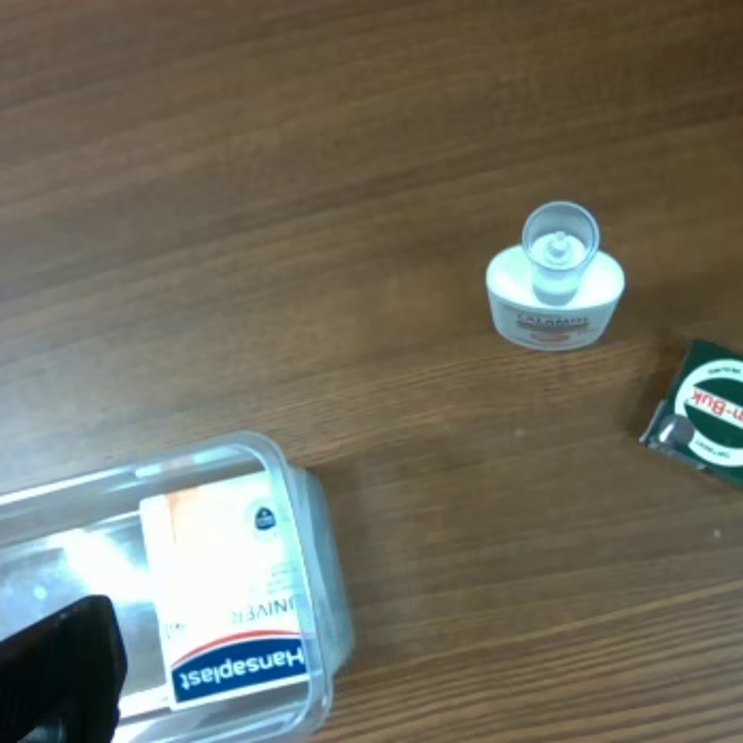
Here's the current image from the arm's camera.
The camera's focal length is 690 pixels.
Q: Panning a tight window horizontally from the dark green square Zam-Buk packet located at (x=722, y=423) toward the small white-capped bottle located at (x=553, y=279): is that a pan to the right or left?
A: left
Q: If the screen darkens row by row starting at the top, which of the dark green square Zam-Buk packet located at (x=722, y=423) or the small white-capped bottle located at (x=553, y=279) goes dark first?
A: the small white-capped bottle
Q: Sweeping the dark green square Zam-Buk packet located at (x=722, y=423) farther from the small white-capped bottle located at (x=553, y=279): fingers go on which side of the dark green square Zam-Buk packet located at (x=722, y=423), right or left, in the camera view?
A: left
